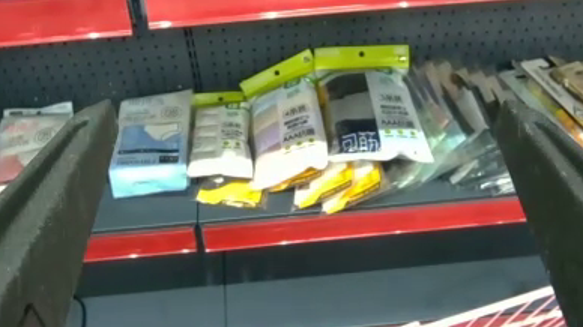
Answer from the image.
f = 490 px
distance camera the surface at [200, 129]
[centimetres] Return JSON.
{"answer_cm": 78.6}
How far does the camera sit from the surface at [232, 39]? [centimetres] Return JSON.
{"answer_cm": 81.3}
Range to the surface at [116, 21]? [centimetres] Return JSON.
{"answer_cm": 40.0}
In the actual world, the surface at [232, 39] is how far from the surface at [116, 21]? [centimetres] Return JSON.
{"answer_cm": 42.5}
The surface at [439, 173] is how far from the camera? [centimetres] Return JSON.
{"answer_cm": 72.8}
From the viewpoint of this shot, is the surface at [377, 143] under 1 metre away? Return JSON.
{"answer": true}
